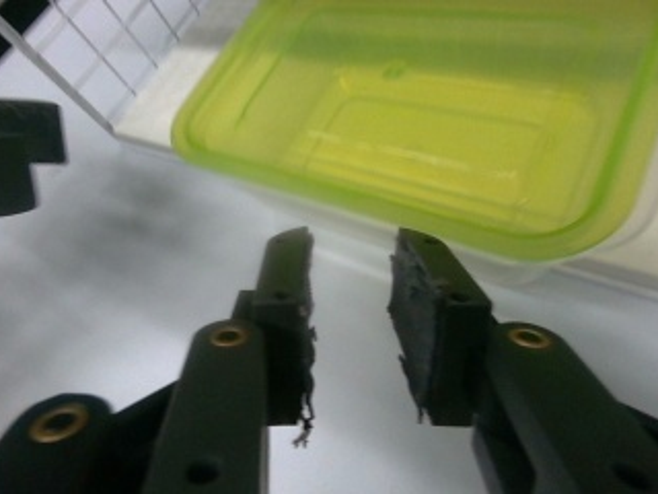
Measured from the camera, the box located at x=447, y=114 is 195 millimetres away.
Along the camera's viewing axis, point x=249, y=338 is 71 millimetres out.
From the viewpoint of this photo, point x=132, y=101 is 277 millimetres away.
Ranking point x=560, y=219 and point x=336, y=295 by depth, the farther comes out as point x=336, y=295.
In the real scene, the box located at x=447, y=114 and point x=336, y=295 are separated by 91 millimetres, point to point.
